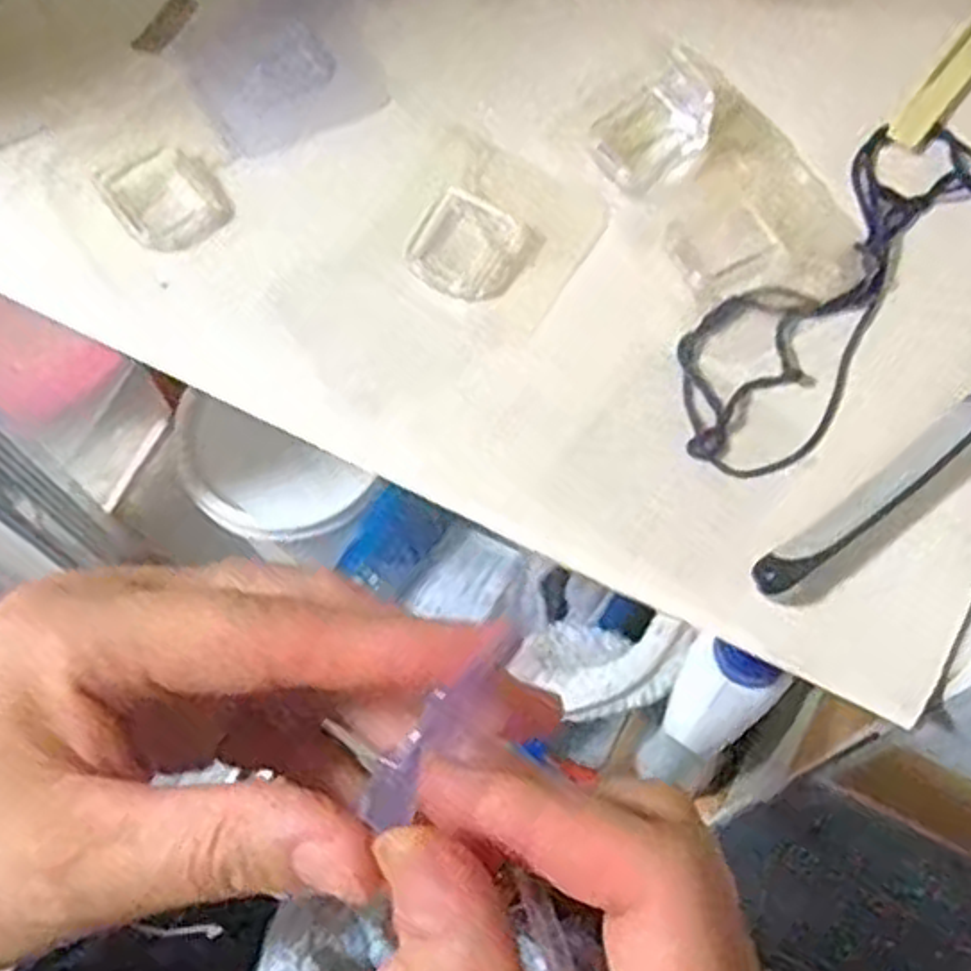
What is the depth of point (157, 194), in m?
0.326
